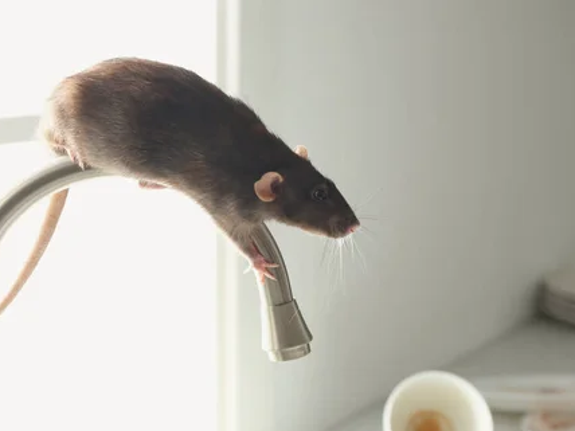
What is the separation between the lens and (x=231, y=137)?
0.79 m

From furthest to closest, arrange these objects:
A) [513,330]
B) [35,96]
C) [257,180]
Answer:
[513,330], [35,96], [257,180]

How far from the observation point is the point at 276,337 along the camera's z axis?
804 millimetres

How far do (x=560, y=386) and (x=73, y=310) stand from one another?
30.0 inches

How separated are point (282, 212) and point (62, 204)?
0.67 ft

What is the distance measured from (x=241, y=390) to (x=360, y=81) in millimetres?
458

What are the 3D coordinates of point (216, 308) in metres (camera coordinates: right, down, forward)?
(-0.08, 0.11, 1.38)

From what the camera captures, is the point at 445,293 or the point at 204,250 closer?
the point at 204,250

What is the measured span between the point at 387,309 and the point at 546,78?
656 millimetres

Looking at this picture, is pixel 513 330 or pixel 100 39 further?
pixel 513 330

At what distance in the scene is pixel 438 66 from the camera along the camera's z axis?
1.80m

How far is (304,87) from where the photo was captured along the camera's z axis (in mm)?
1473

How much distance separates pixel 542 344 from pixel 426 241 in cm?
36

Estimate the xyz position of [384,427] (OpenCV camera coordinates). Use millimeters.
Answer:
(116, 252, 1430)

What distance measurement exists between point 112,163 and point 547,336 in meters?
1.43

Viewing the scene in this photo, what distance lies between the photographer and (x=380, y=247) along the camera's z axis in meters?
1.70

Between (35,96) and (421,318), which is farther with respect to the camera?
(421,318)

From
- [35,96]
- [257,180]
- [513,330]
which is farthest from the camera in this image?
[513,330]

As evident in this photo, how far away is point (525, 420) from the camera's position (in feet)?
5.43

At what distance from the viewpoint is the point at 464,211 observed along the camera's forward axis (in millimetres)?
1921

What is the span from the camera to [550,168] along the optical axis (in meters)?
2.20

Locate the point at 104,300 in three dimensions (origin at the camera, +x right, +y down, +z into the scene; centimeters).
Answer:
(-21, 10, 134)

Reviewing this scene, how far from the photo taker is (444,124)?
1.83 metres
